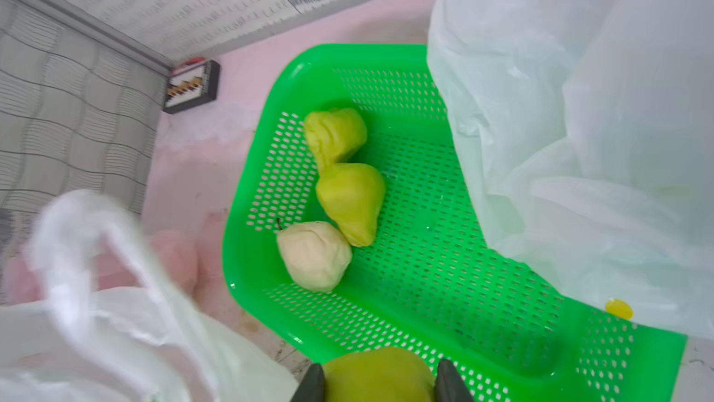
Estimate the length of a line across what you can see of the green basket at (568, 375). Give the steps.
Physical size ≈ 37.5 cm
Edge pixels: (255, 137), (675, 379)
Apparent size = √((675 - 255)² + (379 - 137)²) = 485 px
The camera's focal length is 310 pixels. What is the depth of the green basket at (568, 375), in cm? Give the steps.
Depth = focal length × physical size / apparent size = 310 × 37.5 / 485 = 24.0 cm
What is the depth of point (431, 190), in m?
0.34
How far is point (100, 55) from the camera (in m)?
0.61
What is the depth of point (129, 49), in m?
0.63
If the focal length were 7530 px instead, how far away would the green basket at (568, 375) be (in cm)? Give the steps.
Depth = focal length × physical size / apparent size = 7530 × 37.5 / 485 = 582.2 cm
